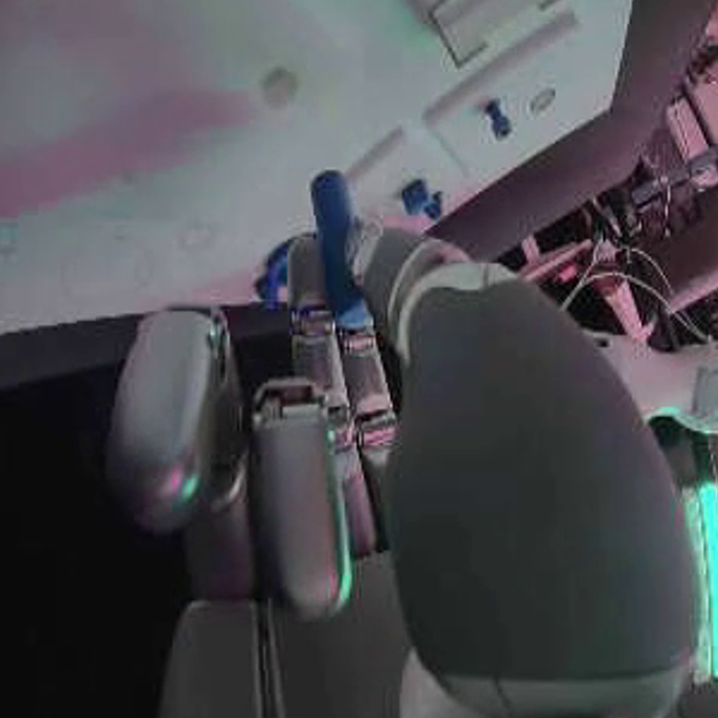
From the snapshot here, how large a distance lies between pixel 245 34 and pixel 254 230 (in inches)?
5.15

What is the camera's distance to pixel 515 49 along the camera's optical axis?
0.468 feet

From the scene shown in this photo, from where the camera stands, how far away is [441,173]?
0.251m

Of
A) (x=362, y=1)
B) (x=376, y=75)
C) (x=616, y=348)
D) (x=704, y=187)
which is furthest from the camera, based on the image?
(x=704, y=187)

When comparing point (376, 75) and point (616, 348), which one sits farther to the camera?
point (616, 348)

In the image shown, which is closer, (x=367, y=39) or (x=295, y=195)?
(x=367, y=39)

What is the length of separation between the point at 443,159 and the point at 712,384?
45.4 cm

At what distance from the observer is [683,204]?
848 millimetres

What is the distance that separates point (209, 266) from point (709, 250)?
1670mm

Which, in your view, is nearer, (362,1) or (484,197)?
(362,1)

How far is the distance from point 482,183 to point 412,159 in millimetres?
121

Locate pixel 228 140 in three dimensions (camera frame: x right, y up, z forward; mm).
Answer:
(-69, 85, 143)

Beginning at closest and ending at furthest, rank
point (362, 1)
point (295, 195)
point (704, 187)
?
point (362, 1) < point (295, 195) < point (704, 187)

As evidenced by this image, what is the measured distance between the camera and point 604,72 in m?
0.171

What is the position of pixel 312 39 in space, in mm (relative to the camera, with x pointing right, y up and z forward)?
(-26, 108, 113)

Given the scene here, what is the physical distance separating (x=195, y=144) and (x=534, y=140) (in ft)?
0.922

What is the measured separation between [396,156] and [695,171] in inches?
56.50

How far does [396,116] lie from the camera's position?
17.5 centimetres

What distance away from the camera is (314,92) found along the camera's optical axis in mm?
139

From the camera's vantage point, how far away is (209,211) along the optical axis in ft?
0.604

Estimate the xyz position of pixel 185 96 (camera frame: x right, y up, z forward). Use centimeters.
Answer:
(-7.7, 8.5, 11.1)

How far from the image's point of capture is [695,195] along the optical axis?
790 mm

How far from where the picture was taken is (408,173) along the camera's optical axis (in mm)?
234
